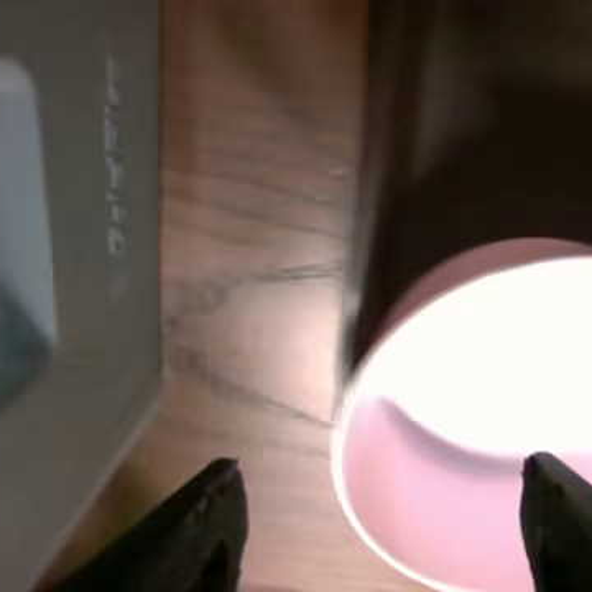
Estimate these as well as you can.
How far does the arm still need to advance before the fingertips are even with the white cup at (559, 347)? 0.083 metres.
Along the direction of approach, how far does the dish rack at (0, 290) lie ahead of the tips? 0.026 metres.
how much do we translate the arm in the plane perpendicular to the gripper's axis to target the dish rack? 0.074 metres to the left, 0.026 metres up.
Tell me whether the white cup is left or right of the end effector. Right.
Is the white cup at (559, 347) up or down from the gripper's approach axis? Down.
